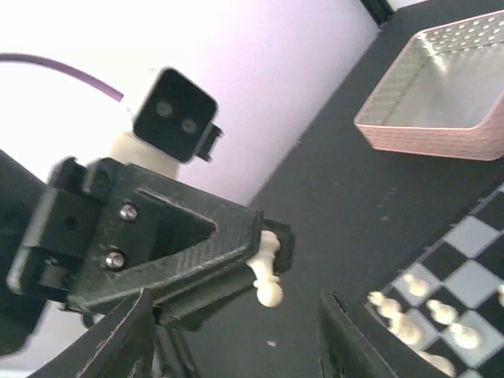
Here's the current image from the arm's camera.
left/right shift for the toppled white pawn at (445, 314) - 0.170 meters right
up/down move to align with the toppled white pawn at (445, 314) (tool frame) - 0.143 meters down
camera depth of the toppled white pawn at (445, 314) - 0.283 meters
